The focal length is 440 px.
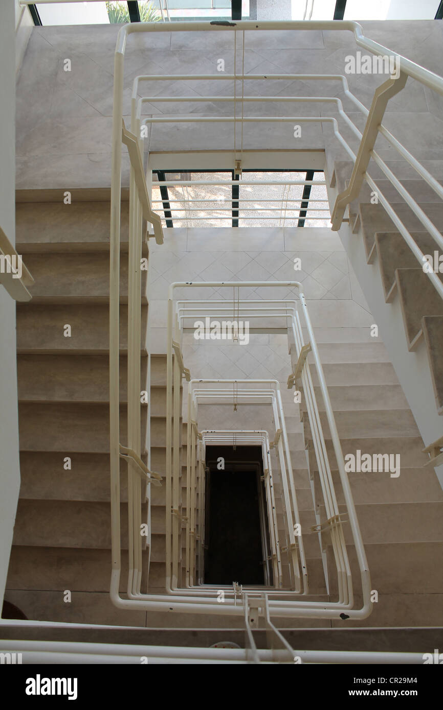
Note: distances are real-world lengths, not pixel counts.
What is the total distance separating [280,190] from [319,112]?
215cm

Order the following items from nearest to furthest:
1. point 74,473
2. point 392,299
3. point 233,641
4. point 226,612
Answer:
1. point 233,641
2. point 226,612
3. point 392,299
4. point 74,473

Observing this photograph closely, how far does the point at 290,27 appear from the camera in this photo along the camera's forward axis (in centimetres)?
183

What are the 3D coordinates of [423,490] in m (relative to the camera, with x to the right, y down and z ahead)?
(1.18, 0.79, 2.55)

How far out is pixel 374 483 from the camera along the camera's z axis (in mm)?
2584

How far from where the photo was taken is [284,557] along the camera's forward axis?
5.52 meters

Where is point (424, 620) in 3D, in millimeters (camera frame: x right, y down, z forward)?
(977, 1279, 2105)

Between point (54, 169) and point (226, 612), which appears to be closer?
point (226, 612)

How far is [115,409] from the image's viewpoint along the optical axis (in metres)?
1.34

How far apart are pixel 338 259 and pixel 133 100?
15.2 ft

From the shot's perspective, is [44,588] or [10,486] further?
[44,588]

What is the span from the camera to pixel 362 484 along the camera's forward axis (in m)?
2.59

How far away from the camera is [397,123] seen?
350 cm

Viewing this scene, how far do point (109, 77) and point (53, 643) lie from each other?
13.7ft

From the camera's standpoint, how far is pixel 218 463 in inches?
324

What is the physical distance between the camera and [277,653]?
2.36 feet

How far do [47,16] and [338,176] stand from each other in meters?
3.48

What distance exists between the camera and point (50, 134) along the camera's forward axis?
11.1ft

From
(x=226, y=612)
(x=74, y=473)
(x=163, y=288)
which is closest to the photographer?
(x=226, y=612)

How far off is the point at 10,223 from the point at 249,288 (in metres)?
4.84

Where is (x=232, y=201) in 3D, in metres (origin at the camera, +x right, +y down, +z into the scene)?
(0.14, -1.94, 5.53)

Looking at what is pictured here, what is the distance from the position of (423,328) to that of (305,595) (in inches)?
69.8

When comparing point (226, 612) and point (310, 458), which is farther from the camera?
point (310, 458)
